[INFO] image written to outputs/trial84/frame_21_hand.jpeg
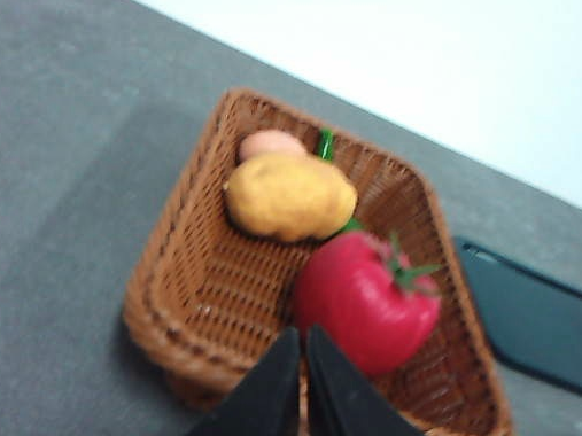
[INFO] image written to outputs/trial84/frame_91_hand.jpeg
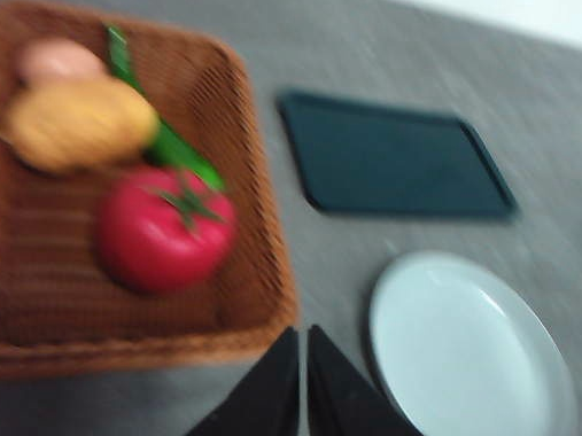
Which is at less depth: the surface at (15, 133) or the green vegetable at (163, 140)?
The surface at (15, 133).
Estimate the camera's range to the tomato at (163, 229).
299 millimetres.
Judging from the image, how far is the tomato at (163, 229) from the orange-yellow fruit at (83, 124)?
100 millimetres.
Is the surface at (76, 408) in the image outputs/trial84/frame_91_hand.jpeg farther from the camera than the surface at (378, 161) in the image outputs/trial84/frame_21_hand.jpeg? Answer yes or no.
No.
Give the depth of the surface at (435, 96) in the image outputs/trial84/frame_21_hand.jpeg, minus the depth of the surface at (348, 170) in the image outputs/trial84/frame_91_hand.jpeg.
235 millimetres.
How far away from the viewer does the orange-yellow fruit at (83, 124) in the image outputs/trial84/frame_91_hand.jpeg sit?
341 millimetres.
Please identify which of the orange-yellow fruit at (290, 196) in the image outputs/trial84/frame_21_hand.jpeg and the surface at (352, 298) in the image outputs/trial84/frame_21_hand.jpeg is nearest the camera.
The surface at (352, 298) in the image outputs/trial84/frame_21_hand.jpeg.
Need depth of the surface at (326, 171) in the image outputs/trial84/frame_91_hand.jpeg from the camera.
496 millimetres.
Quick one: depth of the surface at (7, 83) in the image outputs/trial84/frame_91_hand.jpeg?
366 millimetres.
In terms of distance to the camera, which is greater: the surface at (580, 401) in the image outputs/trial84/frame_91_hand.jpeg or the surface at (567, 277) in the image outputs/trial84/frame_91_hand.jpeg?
The surface at (567, 277) in the image outputs/trial84/frame_91_hand.jpeg.
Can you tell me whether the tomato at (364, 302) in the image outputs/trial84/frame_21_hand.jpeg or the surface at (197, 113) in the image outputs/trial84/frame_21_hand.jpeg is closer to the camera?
The tomato at (364, 302) in the image outputs/trial84/frame_21_hand.jpeg.
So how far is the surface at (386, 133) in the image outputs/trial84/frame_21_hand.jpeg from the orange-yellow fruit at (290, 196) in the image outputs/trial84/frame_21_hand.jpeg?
406 millimetres.
